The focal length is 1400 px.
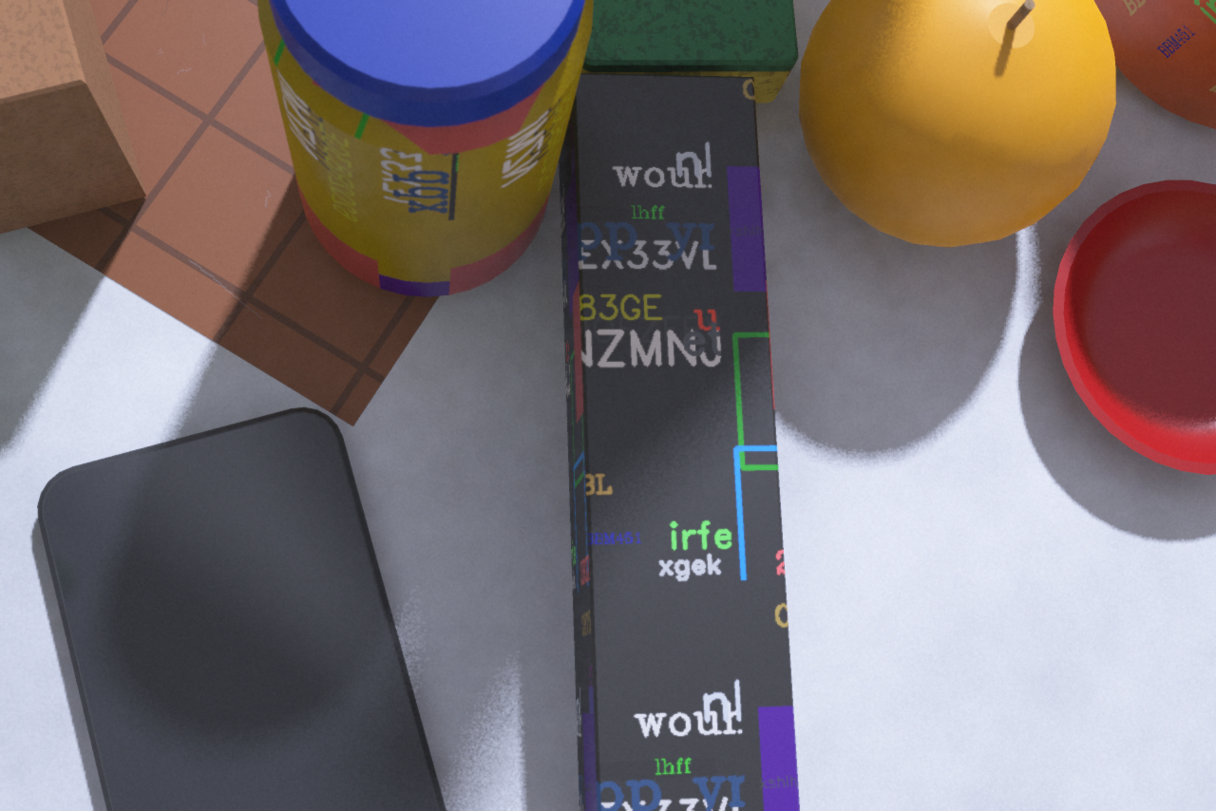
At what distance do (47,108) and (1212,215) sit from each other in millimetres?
305

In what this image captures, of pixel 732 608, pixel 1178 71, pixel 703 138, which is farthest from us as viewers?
pixel 1178 71

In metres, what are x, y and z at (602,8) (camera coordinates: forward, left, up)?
(0.364, 0.001, 0.103)

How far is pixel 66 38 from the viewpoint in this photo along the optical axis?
0.299m

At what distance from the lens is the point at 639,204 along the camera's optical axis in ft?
1.123

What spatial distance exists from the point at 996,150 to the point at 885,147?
0.084 ft

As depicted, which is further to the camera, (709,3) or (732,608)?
(709,3)

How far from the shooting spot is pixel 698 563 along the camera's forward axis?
1.069 feet

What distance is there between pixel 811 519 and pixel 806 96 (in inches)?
4.33

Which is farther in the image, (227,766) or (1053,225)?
(1053,225)

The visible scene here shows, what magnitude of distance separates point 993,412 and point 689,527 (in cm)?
10.7

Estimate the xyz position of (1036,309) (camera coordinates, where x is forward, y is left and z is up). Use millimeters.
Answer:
(392, -120, 27)

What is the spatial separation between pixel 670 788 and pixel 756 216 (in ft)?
0.454

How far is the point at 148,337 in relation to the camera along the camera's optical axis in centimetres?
35.8

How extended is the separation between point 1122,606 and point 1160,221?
108mm

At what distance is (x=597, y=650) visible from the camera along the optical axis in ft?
1.045

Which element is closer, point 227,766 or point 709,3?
point 227,766

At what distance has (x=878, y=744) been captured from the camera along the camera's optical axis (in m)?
0.361

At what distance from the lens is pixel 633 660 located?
319 millimetres

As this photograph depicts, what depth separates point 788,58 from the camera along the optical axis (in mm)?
368

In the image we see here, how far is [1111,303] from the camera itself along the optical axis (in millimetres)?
391

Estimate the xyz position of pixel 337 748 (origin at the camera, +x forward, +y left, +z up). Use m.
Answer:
(0.335, 0.065, -0.082)

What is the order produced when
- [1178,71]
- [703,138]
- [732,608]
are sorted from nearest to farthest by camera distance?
[732,608]
[703,138]
[1178,71]
